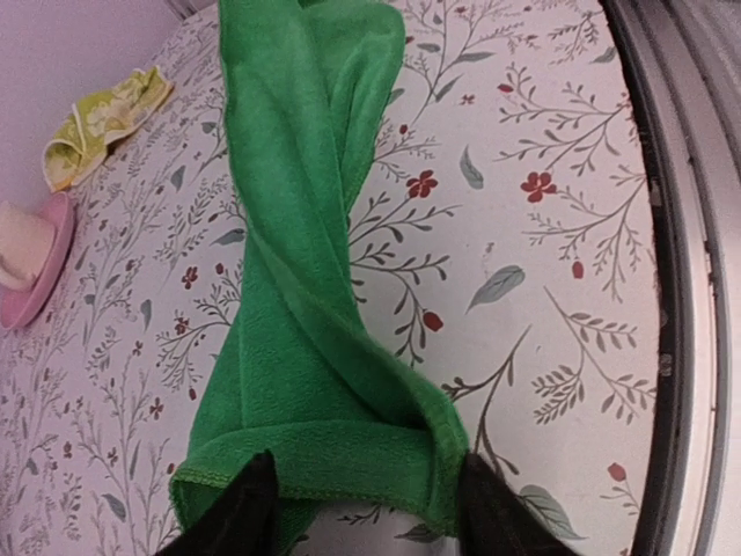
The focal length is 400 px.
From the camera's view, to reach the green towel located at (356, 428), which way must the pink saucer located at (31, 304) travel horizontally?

right

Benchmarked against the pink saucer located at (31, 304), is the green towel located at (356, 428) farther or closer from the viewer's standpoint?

closer

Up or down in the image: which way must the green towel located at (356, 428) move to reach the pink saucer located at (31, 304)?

up

